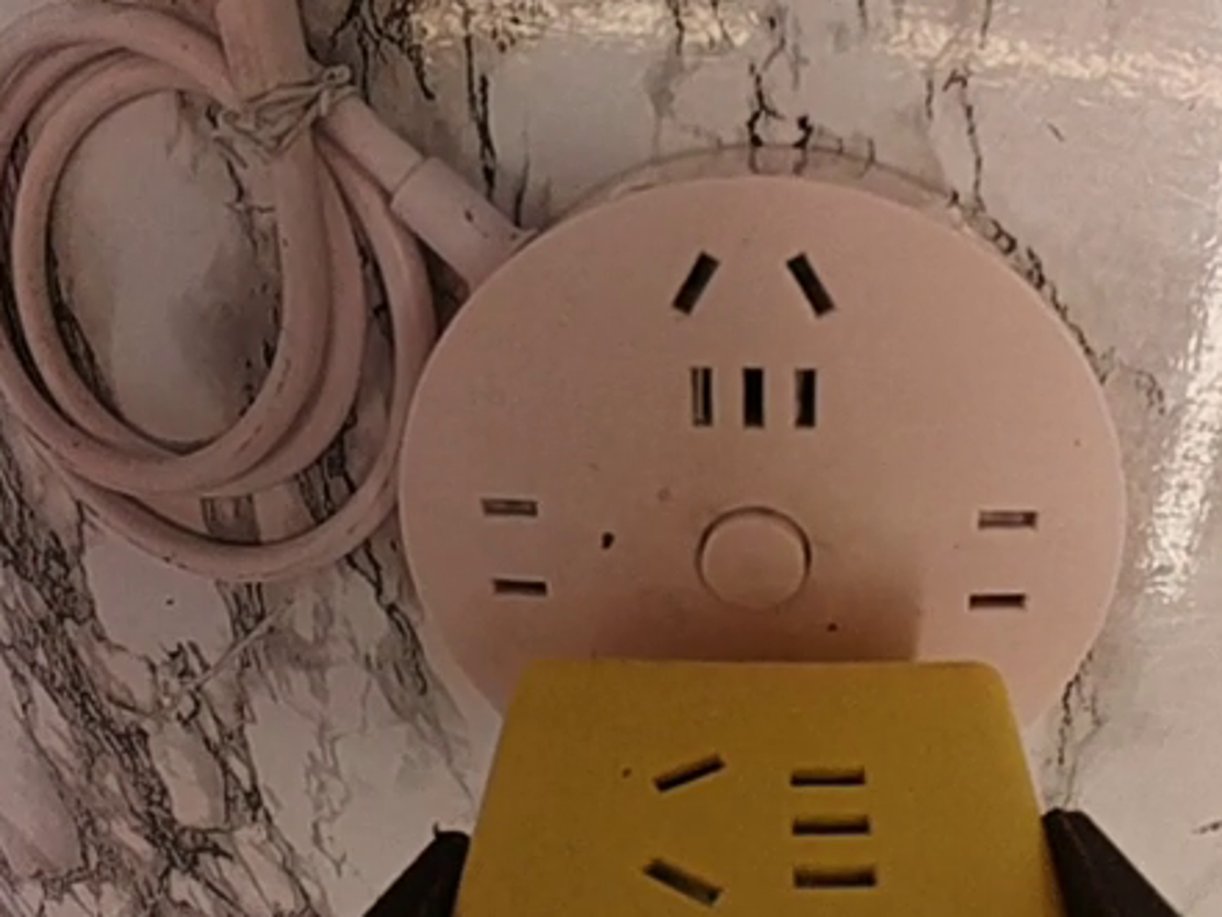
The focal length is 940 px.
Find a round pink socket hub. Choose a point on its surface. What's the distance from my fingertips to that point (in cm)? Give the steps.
Where the fingertips would meet: at (758, 877), depth ≈ 9.3 cm
Round pink socket hub: at (746, 419), depth ≈ 11.5 cm
Forward = object depth − fingertip depth = 11.5 − 9.3 = 2.2 cm
Right of the fingertips ≈ -0.1 cm
Down from the fingertips ≈ -5.0 cm
Distance = √(forward² + right² + down²) = √(2.2² + (-0.1)² + (-5.0)²) = 5.5 cm
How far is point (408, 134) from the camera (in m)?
0.134
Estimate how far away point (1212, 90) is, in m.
0.123
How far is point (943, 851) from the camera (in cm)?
8.0
